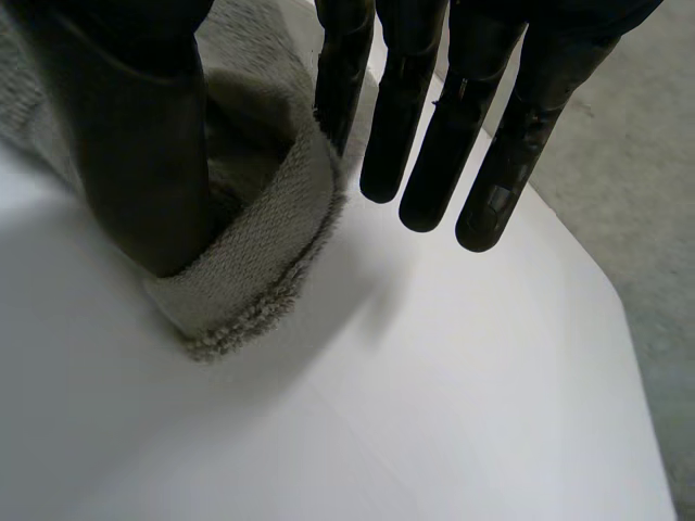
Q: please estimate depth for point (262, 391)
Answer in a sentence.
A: Measured from the camera, point (262, 391) is 13.0 centimeters away.
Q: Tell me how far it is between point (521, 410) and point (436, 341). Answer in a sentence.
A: The distance of point (521, 410) from point (436, 341) is about 6.7 centimeters.
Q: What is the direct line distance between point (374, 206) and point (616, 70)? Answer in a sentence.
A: Point (374, 206) and point (616, 70) are 45.6 centimeters apart.
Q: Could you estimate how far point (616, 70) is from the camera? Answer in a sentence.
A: The estimated depth of point (616, 70) from the camera is 51.0 centimeters.
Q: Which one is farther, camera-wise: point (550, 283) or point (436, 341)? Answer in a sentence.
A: From the camera's viewpoint, the farther of point (550, 283) and point (436, 341) is point (550, 283).
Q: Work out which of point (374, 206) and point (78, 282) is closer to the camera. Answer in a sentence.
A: Out of point (374, 206) and point (78, 282), closest to the camera is point (78, 282).
